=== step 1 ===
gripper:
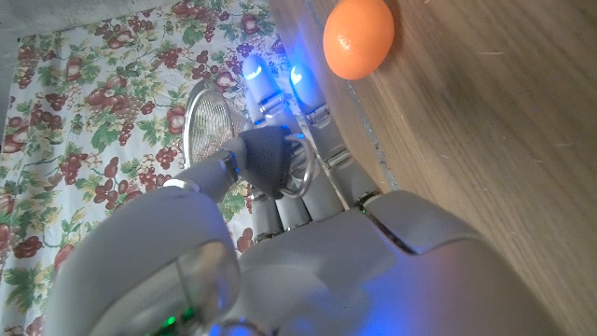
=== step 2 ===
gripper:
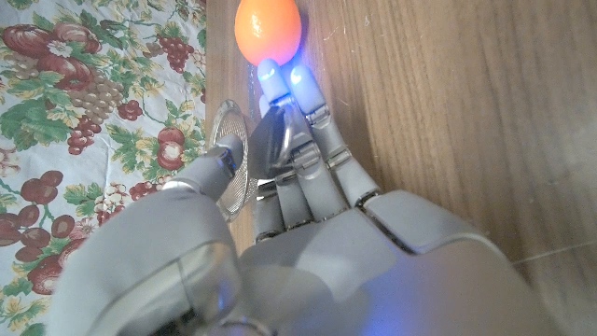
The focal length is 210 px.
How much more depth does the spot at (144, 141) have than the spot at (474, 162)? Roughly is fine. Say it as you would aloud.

fourteen inches

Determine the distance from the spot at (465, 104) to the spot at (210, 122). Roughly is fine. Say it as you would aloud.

twenty inches

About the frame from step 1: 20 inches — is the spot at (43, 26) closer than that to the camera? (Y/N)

N

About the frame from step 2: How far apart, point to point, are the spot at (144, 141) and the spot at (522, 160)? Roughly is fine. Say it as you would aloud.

twenty-two inches

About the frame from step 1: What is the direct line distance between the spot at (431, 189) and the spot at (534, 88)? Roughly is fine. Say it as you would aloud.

five inches

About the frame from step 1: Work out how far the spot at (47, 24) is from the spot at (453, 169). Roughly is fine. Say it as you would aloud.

forty-nine inches

